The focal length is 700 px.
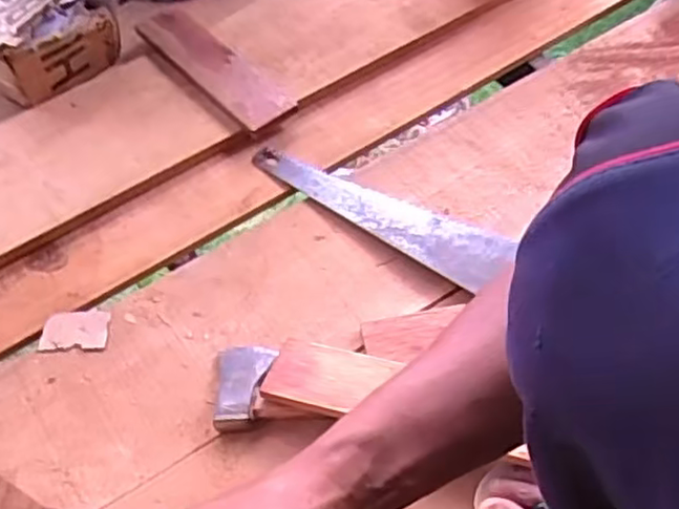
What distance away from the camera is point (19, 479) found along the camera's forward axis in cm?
58.8

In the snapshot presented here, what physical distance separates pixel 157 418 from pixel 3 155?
374 millimetres

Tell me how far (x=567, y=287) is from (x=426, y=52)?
0.744 m

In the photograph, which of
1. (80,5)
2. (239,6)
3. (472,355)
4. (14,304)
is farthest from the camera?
(239,6)

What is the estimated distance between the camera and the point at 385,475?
31.7 cm

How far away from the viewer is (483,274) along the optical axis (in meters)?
0.673

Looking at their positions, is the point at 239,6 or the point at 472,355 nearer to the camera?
the point at 472,355

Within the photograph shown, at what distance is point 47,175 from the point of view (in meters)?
0.788

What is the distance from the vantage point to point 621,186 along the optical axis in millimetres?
177

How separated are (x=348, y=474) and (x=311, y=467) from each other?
0.018 m

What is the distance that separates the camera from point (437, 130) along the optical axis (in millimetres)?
822

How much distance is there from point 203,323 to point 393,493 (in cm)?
39.6

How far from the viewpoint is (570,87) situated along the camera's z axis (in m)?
0.844

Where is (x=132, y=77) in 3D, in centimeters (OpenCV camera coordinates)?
(-24.1, -19.7, 88.0)

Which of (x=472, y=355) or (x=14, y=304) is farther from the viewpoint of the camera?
(x=14, y=304)

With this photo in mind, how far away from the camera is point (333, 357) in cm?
61.8

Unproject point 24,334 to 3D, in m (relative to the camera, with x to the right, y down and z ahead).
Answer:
(-0.309, 0.083, 0.690)

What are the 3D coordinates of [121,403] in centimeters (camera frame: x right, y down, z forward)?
(-20.0, 14.1, 63.1)

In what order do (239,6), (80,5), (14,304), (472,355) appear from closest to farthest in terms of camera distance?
(472,355) → (14,304) → (80,5) → (239,6)

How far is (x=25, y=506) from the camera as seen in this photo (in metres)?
0.476

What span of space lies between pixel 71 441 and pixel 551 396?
1.726 ft
